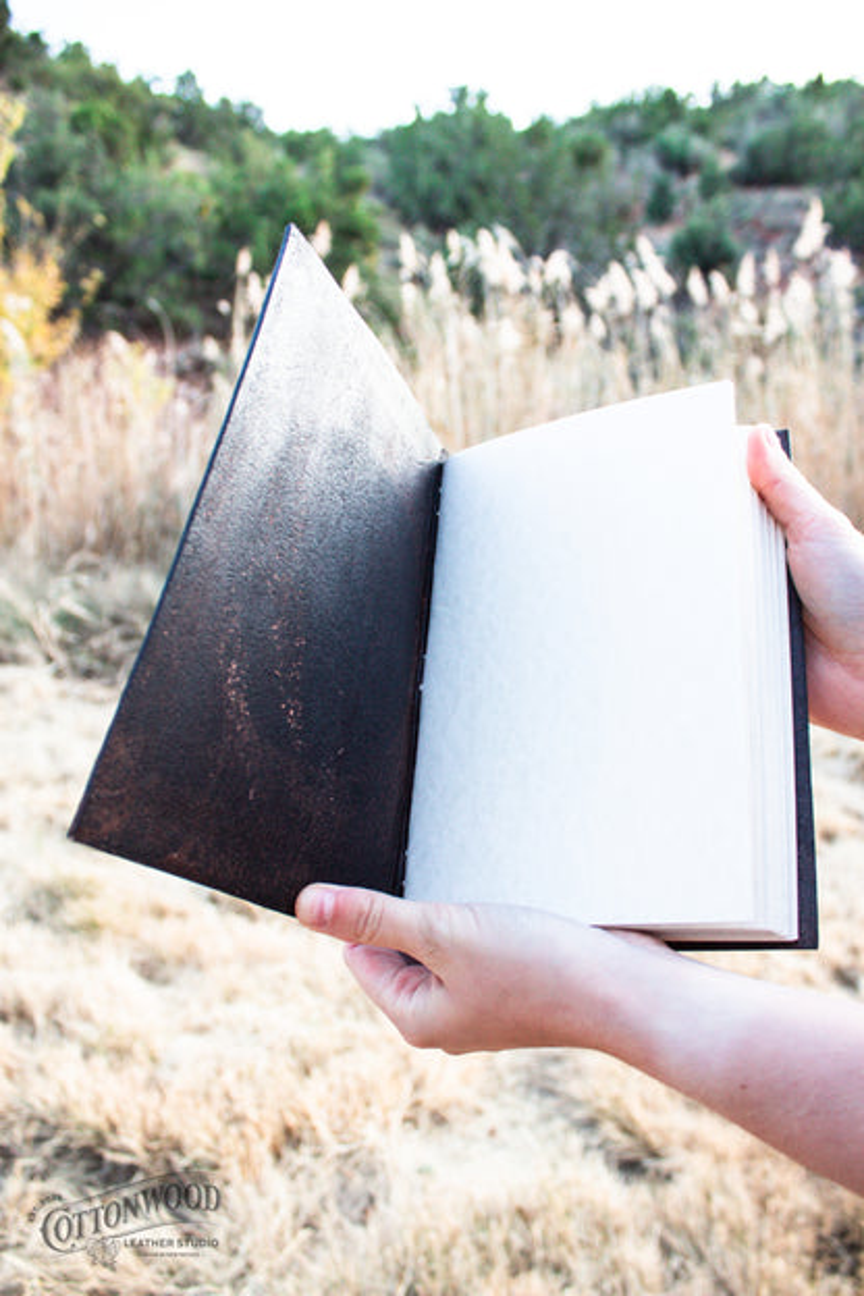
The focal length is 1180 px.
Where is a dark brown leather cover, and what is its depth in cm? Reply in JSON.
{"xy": [283, 628], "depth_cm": 41.7}
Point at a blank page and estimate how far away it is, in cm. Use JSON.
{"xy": [592, 673], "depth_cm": 45.4}
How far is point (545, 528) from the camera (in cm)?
49.2
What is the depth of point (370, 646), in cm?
46.3
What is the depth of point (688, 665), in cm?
43.6
